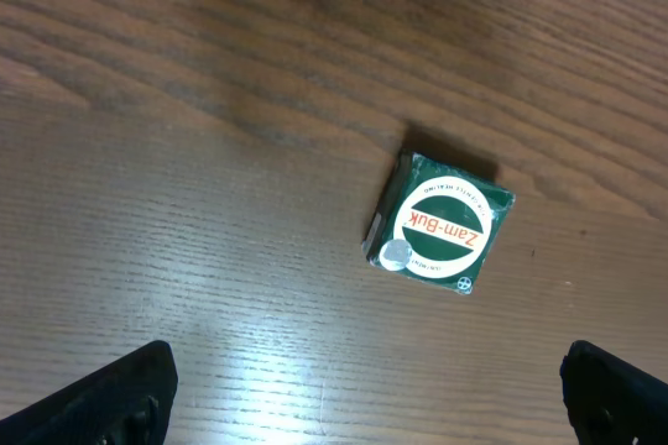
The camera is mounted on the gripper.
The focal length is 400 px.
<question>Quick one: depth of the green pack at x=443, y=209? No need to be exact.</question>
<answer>0.21m</answer>
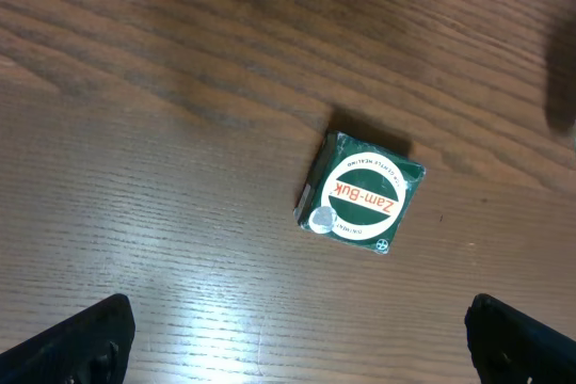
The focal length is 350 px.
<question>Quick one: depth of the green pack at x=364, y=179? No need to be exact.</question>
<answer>0.21m</answer>
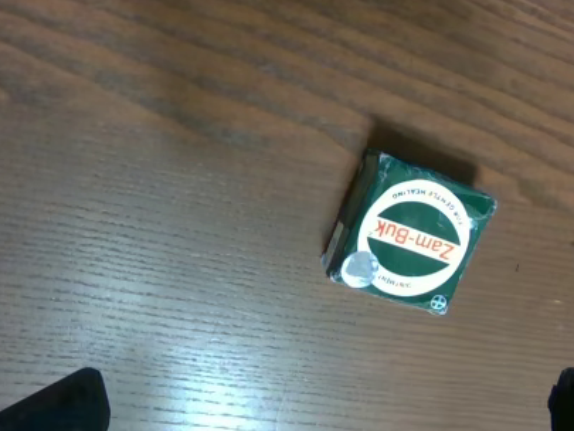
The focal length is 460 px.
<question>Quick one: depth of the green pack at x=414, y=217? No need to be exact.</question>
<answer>0.21m</answer>
